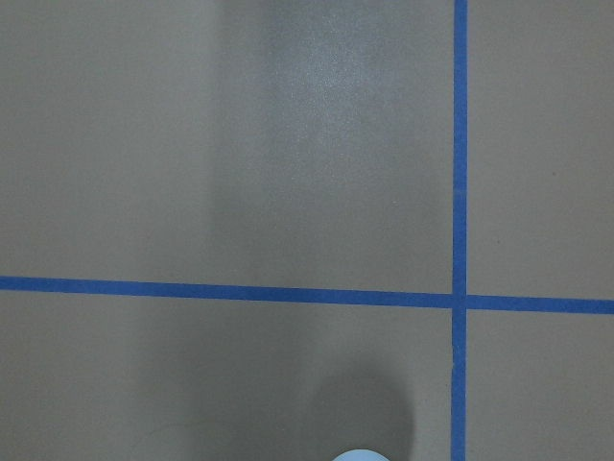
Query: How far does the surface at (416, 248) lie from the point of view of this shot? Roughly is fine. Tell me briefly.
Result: About 0.32 m from the camera.
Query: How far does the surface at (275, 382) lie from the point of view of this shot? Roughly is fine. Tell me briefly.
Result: About 0.31 m from the camera.
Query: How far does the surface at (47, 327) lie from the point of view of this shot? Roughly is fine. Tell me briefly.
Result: About 0.32 m from the camera.
